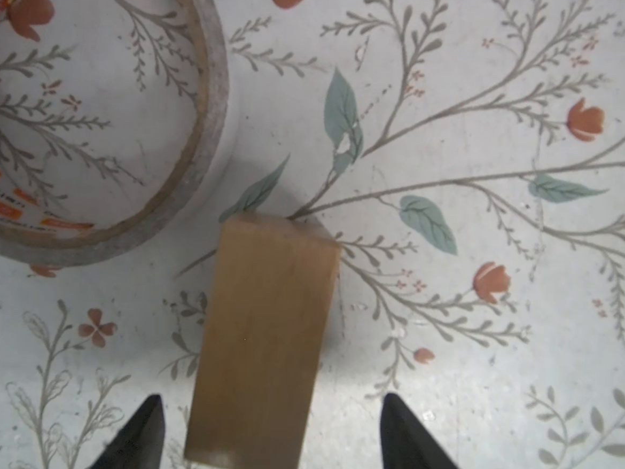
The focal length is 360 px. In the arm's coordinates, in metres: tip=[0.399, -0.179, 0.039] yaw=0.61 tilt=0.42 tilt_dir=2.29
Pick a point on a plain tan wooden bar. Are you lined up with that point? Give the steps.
Plain tan wooden bar: at (263, 333)
Where the gripper would land: (268, 418)
Gap right in the image ≈ -0.002 m
Gap up in the image ≈ 0.022 m
Image right, in the arm's axes = (cos(yaw), sin(yaw)) = (cos(0.61), sin(0.61)) = (0.820, 0.573)
Image up, in the arm's axes = (-sin(yaw), cos(yaw)) = (-0.573, 0.820)
Move = gap right · image right + gap up · image up = -0.002 · (0.820, 0.573) + 0.022 · (-0.573, 0.820) = (-0.014, 0.017) m
Goal = tip + move = (0.399, -0.179) + (-0.014, 0.017) = (0.385, -0.162) m
Distance to move = √((-0.014)² + 0.017²) = 0.022 m
Lined up (within 0.02 m)? 0.022 ≥ 0.02, so no
